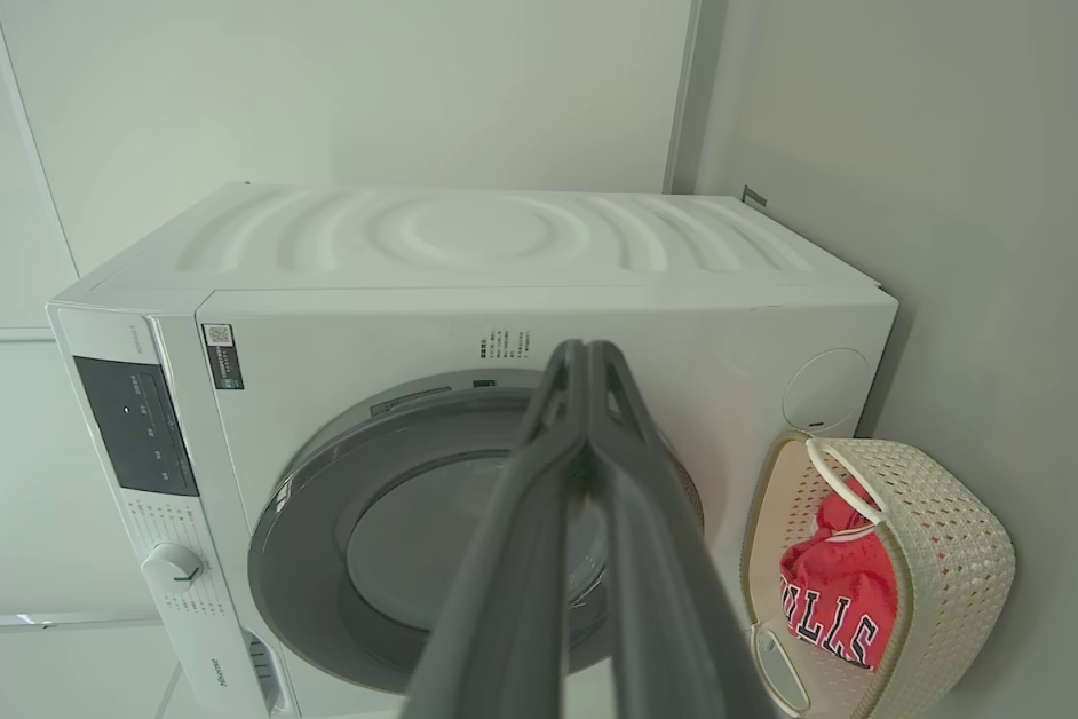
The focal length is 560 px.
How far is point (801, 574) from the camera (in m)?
0.587
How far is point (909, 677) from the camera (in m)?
0.433
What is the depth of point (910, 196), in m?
0.586
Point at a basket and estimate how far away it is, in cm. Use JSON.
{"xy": [951, 554], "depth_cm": 43.5}
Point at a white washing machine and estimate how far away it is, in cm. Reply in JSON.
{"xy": [310, 342], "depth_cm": 50.8}
